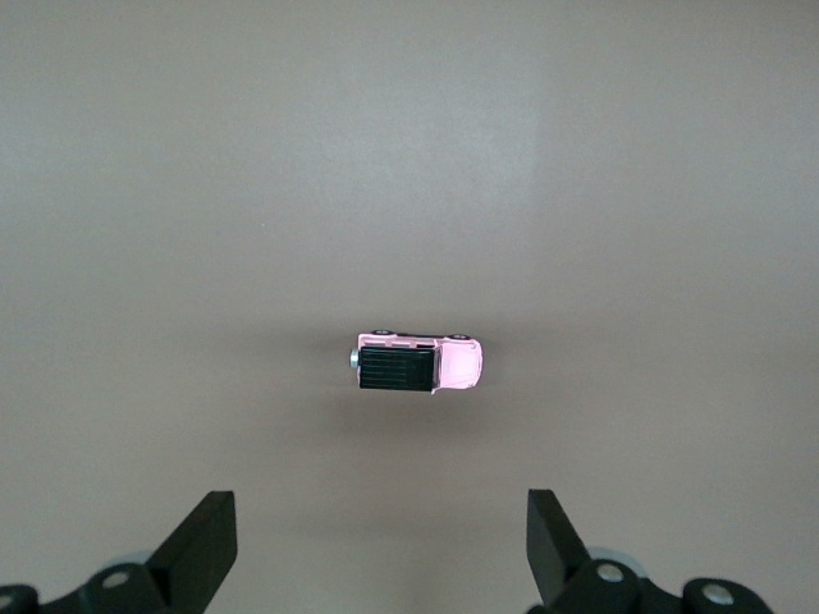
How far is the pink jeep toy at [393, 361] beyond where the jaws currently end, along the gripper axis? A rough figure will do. 0.30 m
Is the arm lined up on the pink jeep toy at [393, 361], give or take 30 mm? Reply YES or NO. YES
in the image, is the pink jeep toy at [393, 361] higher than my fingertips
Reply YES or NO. YES
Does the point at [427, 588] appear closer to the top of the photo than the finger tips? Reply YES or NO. NO
